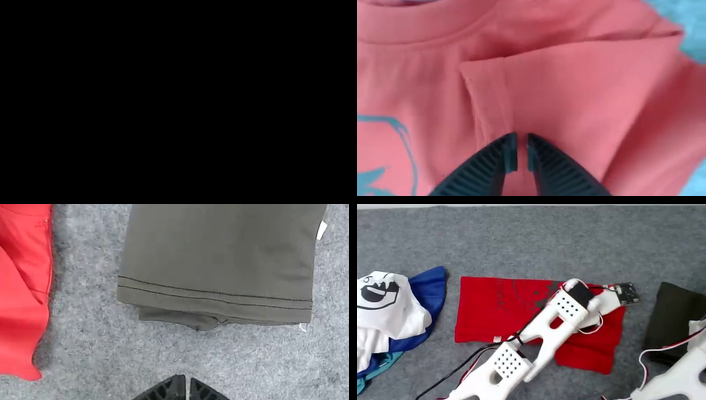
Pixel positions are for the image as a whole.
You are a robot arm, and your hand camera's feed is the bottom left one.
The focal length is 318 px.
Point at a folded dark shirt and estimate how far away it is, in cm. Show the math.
Pixel: (226, 241)
Opposite edges: (124, 246), (314, 246)
Size in the image = 314 - 124 = 190 px
True size: about 14.8 cm
Depth = focal length * true size / size in the image = 318 * 14.8 / 190 = 24.8 cm
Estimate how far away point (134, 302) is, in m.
0.238
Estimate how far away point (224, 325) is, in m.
0.283
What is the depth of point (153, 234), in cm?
24.2
